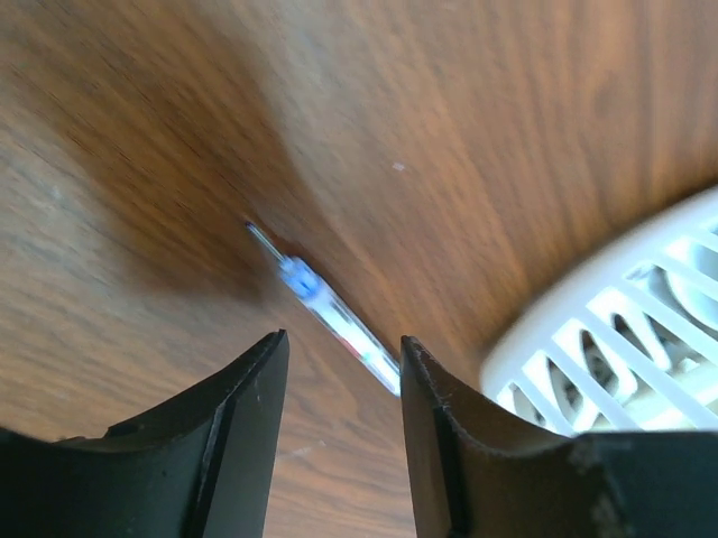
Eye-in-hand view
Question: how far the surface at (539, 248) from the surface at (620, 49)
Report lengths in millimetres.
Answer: Approx. 85 millimetres

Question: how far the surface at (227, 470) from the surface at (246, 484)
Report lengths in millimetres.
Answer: Approx. 16 millimetres

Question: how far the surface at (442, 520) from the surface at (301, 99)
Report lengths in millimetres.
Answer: Approx. 103 millimetres

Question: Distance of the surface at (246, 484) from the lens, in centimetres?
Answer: Approx. 9.1 centimetres

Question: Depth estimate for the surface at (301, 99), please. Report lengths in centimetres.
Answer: Approx. 11.7 centimetres

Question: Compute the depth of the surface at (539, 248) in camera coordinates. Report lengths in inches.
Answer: Approx. 8.0 inches

